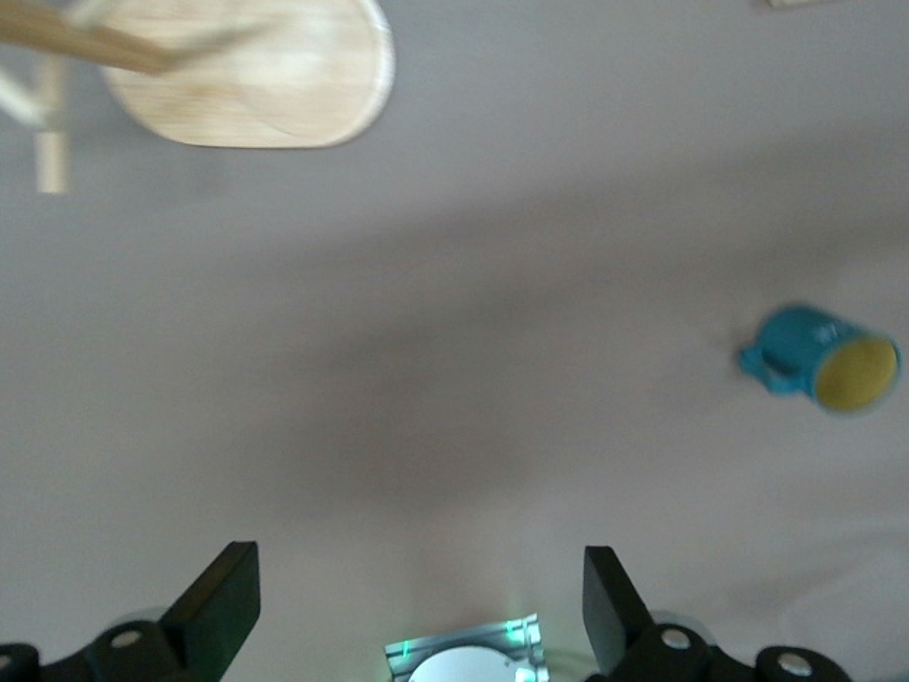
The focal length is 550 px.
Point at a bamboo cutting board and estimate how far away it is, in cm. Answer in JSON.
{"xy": [266, 71], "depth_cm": 42.9}
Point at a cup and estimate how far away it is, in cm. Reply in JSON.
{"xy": [806, 351], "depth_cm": 49.5}
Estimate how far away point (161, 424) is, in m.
0.539
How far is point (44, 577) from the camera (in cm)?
59.4
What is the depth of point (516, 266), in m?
0.513
